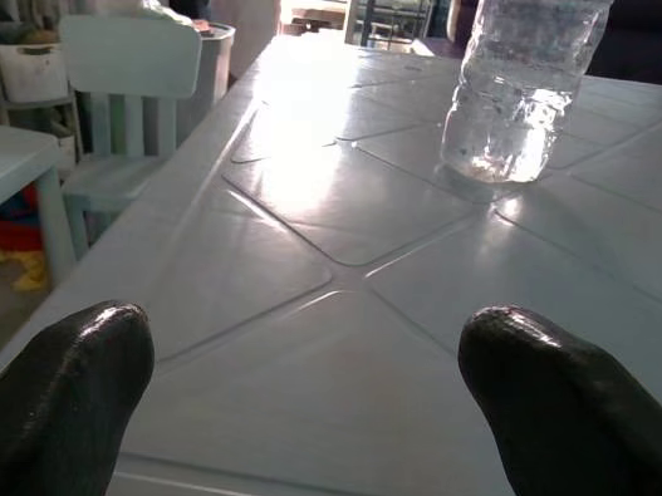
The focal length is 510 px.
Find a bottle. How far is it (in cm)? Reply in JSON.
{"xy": [531, 47], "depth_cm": 26.5}
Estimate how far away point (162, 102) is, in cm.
129.7
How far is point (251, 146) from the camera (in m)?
0.319
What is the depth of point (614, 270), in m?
0.230
